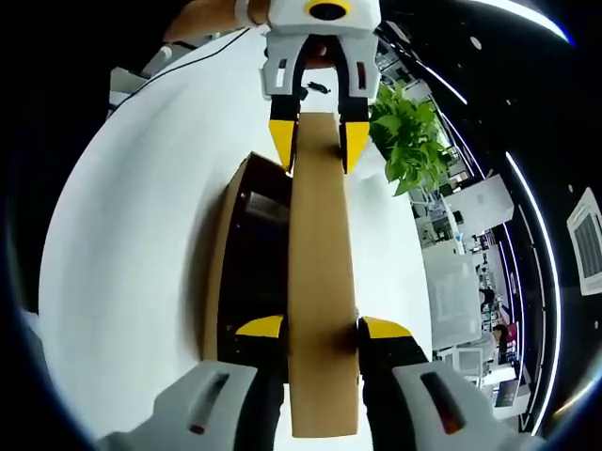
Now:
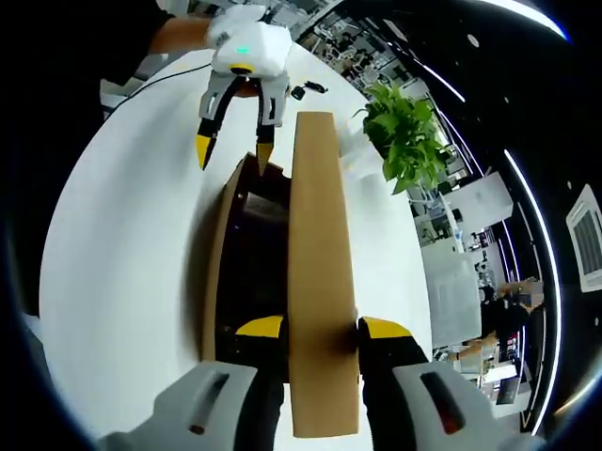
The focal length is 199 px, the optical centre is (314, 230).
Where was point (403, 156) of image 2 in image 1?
[406, 158]
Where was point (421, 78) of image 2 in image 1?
[424, 80]
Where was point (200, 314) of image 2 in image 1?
[202, 314]
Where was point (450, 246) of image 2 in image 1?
[450, 248]
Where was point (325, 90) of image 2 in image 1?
[328, 91]
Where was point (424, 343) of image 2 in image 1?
[424, 344]
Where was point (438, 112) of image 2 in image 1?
[440, 114]
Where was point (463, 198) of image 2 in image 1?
[464, 200]
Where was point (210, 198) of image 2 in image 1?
[212, 198]
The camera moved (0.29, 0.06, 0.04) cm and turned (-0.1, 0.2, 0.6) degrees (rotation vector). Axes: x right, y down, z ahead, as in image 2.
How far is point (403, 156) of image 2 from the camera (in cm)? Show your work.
Match in image 1: (406, 158)
Lens distortion: too large to triangulate
Depth by eye ≈ 47.5 cm
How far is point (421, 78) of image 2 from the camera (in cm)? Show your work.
Match in image 1: (424, 80)
Lens distortion: too large to triangulate
Depth by eye ≈ 394.2 cm
